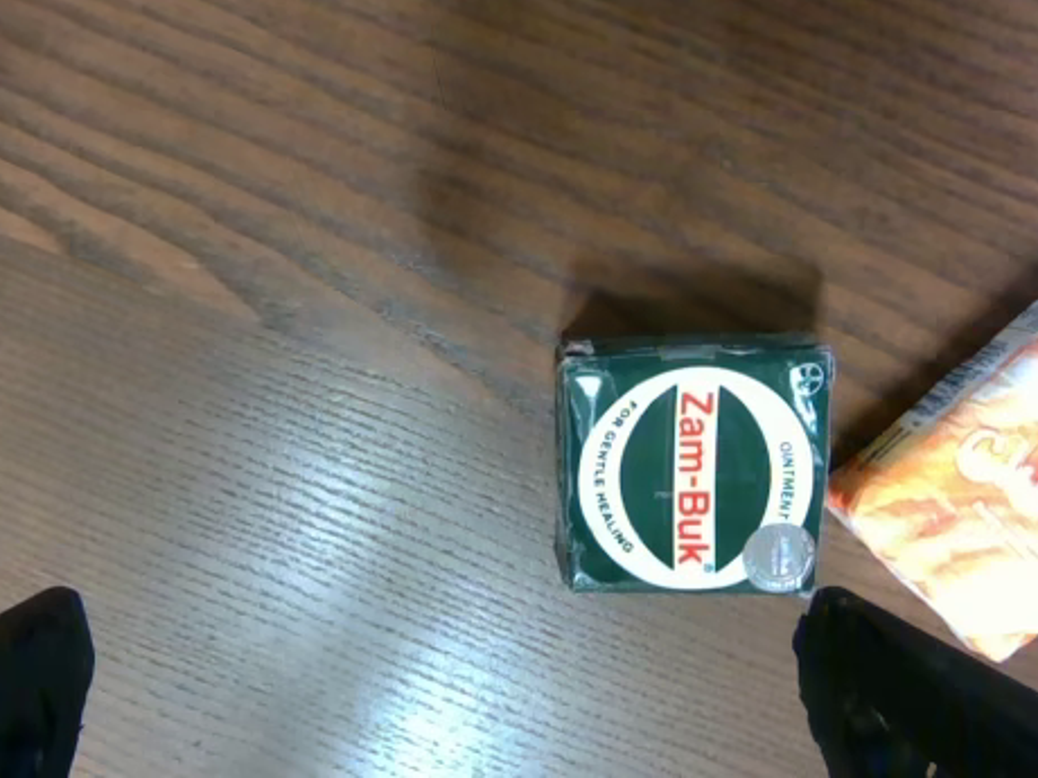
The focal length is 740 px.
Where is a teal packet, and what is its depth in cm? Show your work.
Pixel: (693, 413)
Opposite edges: (560, 464), (824, 464)
Span in pixels = 824 - 560 = 264 px
True span ~ 6.2 cm
Depth = focal length * true span / span in pixels = 740 * 6.2 / 264 = 17.4 cm
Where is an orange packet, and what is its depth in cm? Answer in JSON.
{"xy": [996, 497], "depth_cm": 16.6}
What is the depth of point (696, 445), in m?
0.17
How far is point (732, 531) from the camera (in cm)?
17.7
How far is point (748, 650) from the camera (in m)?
0.21
